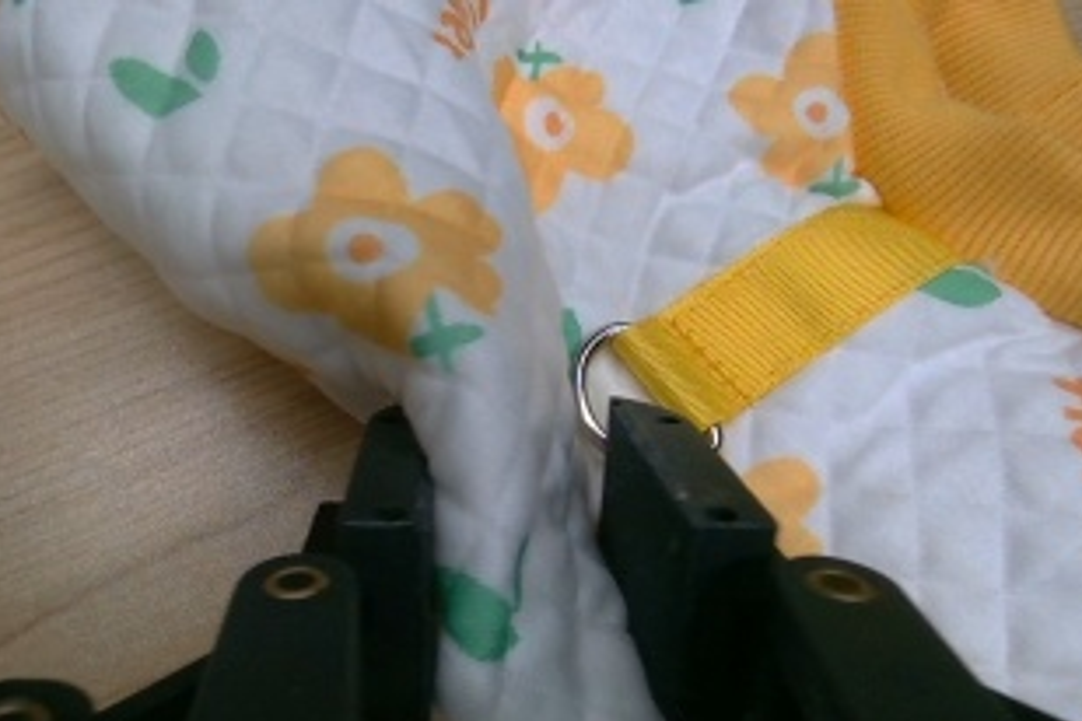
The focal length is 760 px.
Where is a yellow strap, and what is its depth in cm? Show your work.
Pixel: (779, 295)
Opposite edges: (752, 254), (820, 356)
Size in pixels = √((820 − 752)² + (356 − 254)²) = 123 px
True size ≈ 1.9 cm
Depth = focal length × true size / size in pixels = 760 × 1.9 / 123 = 11.7 cm
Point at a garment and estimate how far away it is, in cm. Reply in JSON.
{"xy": [376, 246], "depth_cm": 8.1}
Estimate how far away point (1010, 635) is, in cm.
8.7
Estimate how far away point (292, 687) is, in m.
0.055
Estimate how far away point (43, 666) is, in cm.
10.0
